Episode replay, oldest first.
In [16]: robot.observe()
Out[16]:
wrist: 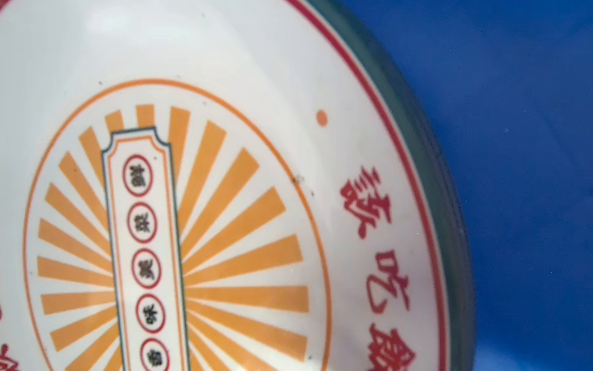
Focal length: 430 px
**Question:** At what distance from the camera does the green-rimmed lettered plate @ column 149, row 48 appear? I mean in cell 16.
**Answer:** 131 mm

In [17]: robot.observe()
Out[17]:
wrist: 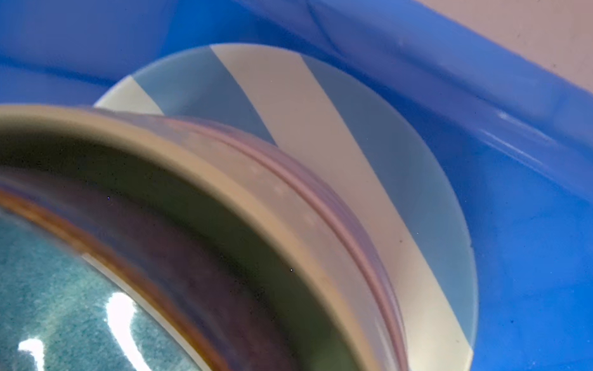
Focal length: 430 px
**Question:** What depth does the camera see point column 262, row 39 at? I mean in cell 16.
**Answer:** 108 mm

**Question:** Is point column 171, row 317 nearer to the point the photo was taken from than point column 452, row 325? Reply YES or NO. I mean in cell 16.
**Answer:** NO

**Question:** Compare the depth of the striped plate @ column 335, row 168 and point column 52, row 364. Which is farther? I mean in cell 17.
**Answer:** the striped plate @ column 335, row 168

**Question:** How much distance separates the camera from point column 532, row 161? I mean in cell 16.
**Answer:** 110 mm

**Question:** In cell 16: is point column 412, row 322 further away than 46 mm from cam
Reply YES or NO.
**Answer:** YES

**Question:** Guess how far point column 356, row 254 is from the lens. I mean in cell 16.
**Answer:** 104 mm

